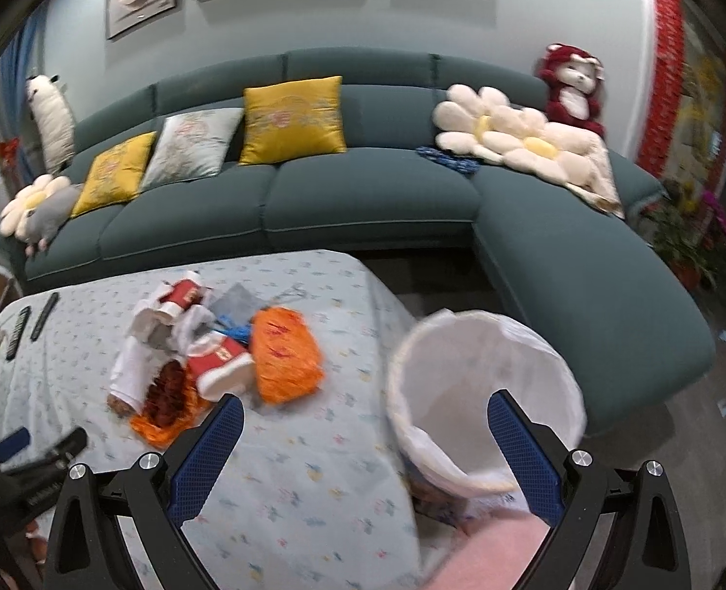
the orange wrapper at 285,360 z distance from camera:
13.5 inches
camera range to the bin at 482,389:
18.5 inches
line length the orange wrapper at 285,360 to the surface at 440,504:
11.5 inches
